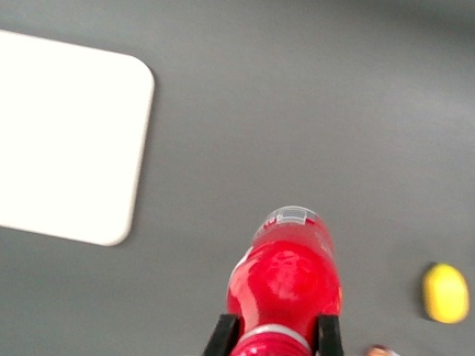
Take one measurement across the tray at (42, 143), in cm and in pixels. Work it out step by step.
True span ≈ 25.9 cm
Opposite edges: (17, 228), (52, 40)
Apparent span = √((52 − 17)² + (228 − 40)²) = 191 px
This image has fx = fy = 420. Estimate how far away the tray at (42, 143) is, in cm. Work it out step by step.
Depth = focal length × true span ÷ apparent span = 420 × 25.9 ÷ 191 = 57.0 cm
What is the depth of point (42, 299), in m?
0.581
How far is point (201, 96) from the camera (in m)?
0.575
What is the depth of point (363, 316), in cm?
58.9
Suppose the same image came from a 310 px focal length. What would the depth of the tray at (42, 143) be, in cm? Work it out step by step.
Depth = focal length × true span ÷ apparent span = 310 × 25.9 ÷ 191 = 42.0 cm
